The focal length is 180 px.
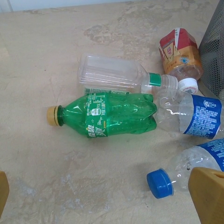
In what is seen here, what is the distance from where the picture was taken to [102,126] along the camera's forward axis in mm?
248

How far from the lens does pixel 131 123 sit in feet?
0.830

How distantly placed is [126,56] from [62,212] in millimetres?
313

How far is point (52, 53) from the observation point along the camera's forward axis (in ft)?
1.274

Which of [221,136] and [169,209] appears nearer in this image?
[169,209]

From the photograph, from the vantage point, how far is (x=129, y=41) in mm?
426

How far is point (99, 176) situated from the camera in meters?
0.246

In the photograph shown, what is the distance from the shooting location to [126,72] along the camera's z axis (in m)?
0.284

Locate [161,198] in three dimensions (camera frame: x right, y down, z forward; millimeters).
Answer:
(62, 110, 236)

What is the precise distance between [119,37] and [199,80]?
20.7 centimetres

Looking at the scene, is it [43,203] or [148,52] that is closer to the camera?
[43,203]

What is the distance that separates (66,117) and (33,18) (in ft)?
1.162

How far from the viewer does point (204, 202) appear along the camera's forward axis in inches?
3.30

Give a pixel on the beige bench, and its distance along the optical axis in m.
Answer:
(18, 93), 0.317 m

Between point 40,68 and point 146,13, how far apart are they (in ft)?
1.089

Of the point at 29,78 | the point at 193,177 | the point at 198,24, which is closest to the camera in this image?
the point at 193,177

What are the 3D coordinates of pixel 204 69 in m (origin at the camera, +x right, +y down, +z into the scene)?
(0.159, -0.073, 0.329)

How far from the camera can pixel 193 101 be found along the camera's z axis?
0.269 meters

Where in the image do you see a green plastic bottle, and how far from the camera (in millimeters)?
(111, 114), 257 millimeters
